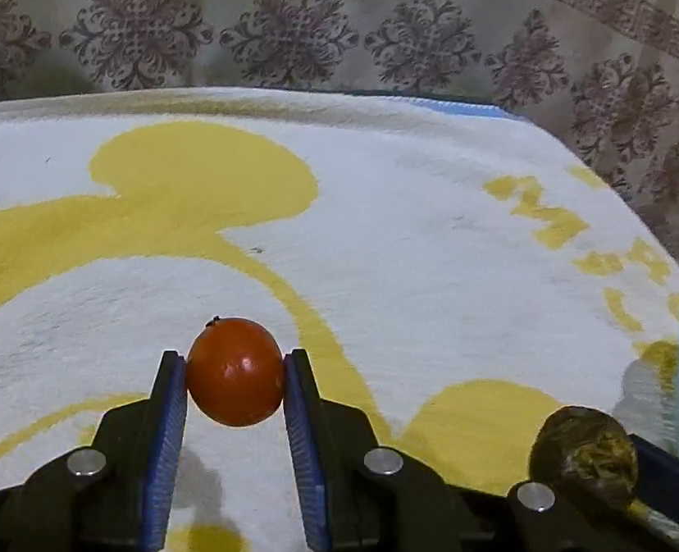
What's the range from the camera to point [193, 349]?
Estimated at 120 millimetres.
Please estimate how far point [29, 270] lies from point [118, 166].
About 109 millimetres apart.
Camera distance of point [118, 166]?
Looks like 305 millimetres.
